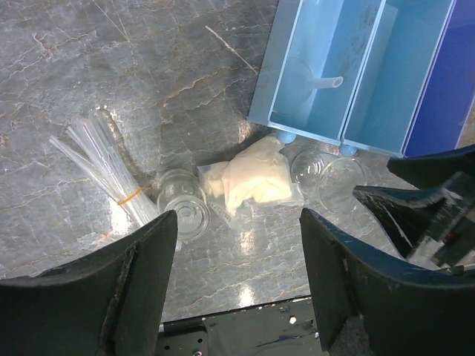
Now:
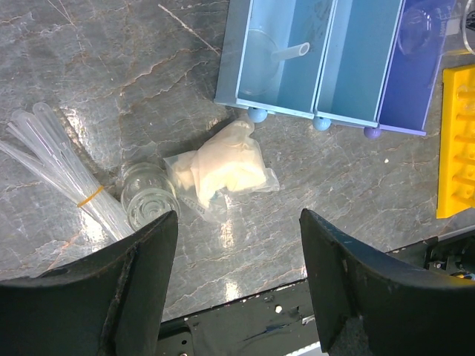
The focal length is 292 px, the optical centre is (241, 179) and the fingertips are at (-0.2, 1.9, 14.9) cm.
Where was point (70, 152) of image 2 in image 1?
[116, 155]
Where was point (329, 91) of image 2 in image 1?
[358, 121]
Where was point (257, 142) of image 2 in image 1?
[286, 158]
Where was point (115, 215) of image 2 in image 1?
[150, 215]
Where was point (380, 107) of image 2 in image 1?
[407, 141]
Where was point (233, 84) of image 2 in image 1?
[267, 106]
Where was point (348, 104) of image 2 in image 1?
[376, 135]
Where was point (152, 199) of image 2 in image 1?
[186, 205]
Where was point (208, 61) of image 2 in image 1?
[246, 79]
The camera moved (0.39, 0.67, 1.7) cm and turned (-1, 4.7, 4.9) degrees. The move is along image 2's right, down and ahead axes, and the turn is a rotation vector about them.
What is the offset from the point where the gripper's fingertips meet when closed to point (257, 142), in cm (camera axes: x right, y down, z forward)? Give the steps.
Match in image 1: (286, 158)
Lens distortion: small
Without the rotation = (286, 158) rotated by (1, -4.7, -4.9) degrees = (260, 150)
Disparity in y = 150 - 142 = 8 px, too small to triangulate
Estimated depth ~ 30.4 cm
Right of the camera = (x - centre x) * depth / focal length = (257 - 241) * 30.4 / 292 = 1.7 cm
Down from the camera = (y - centre y) * depth / focal length = (142 - 179) * 30.4 / 292 = -3.9 cm
Offset = (right, down, depth) - fingertips = (1.7, -3.9, 30.4) - (-0.2, 1.9, 14.9) = (1.9, -5.8, 15.5) cm
Between the fingers? no
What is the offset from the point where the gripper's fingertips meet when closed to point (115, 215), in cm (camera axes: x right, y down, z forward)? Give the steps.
Match in image 1: (150, 215)
Lens distortion: small
Without the rotation = (150, 215) rotated by (1, -4.7, -4.9) degrees = (127, 220)
Disparity in x = 127 - 115 = 12 px
Pixels from centre = 127 - 241 = -114 px
Depth = (focal length * move right - pixels from centre * move ahead) / disparity = (292 * 0.39 - (-114) * 1.7) / 12 = (113.88 - (-193.8)) / 12 = 307.68 / 12 = 25.6 cm
Right of the camera = (x - centre x) * depth / focal length = (115 - 241) * 25.6 / 292 = -11.0 cm
Down from the camera = (y - centre y) * depth / focal length = (215 - 179) * 25.6 / 292 = 3.2 cm
Offset = (right, down, depth) - fingertips = (-11.0, 3.2, 25.6) - (-0.2, 1.9, 14.9) = (-10.8, 1.3, 10.7) cm
Between the fingers? no
